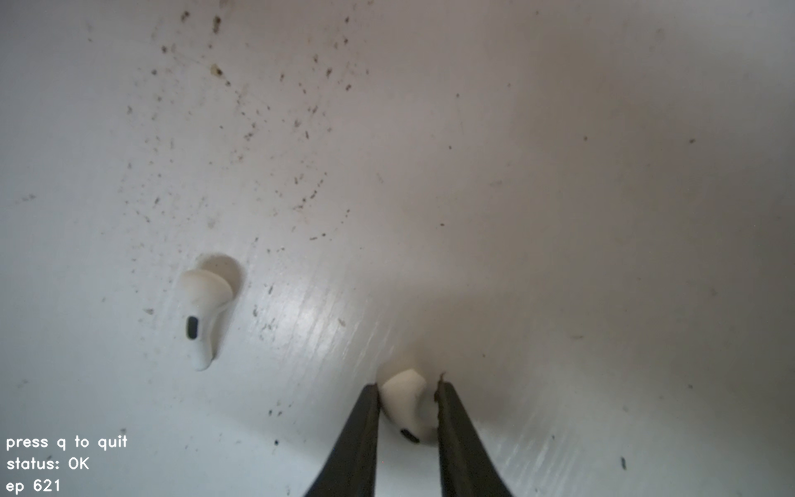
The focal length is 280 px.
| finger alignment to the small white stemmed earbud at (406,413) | Right: 0.1 cm, then down: 0.5 cm |
